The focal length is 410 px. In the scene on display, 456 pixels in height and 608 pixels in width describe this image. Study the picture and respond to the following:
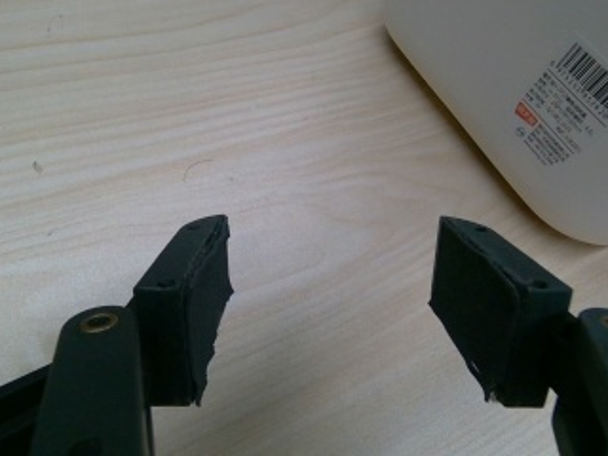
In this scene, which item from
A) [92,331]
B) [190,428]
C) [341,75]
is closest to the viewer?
[92,331]

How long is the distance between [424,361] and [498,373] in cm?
6.2

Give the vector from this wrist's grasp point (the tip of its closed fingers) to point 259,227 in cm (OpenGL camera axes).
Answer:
(-2.4, 0.8, -3.7)

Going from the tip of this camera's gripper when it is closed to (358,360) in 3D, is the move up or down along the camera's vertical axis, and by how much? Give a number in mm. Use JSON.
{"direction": "down", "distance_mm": 35}

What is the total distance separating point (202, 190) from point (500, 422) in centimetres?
12.8

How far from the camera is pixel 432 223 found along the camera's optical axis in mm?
165

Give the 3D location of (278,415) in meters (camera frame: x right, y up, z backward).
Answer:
(-0.008, -0.055, -0.120)

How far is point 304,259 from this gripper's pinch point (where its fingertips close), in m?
0.035

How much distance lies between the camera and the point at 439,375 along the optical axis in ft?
0.440

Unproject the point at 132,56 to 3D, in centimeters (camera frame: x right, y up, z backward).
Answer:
(-7.7, 7.7, -18.4)

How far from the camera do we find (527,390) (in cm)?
7.5

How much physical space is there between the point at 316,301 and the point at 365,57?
0.134 meters

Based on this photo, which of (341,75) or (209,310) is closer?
(209,310)

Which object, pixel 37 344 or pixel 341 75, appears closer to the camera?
pixel 37 344

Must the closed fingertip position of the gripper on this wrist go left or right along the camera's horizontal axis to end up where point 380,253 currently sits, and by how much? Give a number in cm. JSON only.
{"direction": "right", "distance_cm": 2.1}

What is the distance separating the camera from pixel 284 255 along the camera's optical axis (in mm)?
147

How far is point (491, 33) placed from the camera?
15.0 cm

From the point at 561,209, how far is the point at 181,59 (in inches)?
6.69

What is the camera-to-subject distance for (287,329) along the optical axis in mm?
133

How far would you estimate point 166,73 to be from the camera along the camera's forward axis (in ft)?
0.596

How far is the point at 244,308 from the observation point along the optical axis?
0.135 meters

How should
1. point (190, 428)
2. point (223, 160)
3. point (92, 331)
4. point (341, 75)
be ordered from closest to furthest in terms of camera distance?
point (92, 331) → point (190, 428) → point (223, 160) → point (341, 75)

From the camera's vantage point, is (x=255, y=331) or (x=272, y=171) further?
(x=272, y=171)

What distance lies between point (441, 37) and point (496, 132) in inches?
1.86

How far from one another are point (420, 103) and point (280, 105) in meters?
0.069

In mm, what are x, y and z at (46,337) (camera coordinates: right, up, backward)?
(-77, -32, -121)

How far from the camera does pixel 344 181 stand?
168 mm
